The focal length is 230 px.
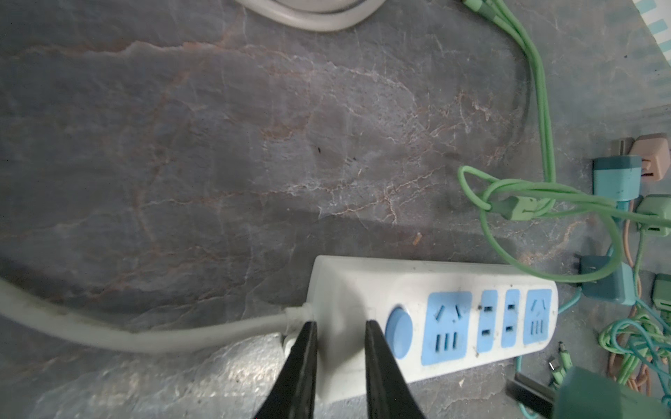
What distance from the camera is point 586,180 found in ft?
0.839

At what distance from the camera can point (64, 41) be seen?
3.12 inches

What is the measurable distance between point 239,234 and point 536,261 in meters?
0.253

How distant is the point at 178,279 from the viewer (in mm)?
95

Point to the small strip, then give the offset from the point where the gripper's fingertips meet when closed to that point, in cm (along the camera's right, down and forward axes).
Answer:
(453, 276), offset (6.1, -1.4, 3.0)

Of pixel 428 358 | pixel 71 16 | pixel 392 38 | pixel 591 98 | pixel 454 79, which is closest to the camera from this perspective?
pixel 71 16

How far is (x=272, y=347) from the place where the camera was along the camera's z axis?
0.366 feet

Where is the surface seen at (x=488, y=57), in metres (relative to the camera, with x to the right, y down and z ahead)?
(0.113, -0.102, 0.178)

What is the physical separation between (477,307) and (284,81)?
0.151 m

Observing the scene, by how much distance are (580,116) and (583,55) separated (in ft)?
0.197

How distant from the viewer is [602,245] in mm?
278

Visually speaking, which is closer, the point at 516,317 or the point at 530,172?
the point at 516,317

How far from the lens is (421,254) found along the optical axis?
15.2 cm

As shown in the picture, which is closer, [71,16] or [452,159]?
[71,16]

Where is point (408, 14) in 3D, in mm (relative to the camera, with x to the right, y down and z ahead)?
(42, -107, 143)

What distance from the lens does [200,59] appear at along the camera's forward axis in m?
0.097

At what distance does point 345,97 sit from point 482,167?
0.394 ft

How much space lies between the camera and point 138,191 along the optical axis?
0.291ft
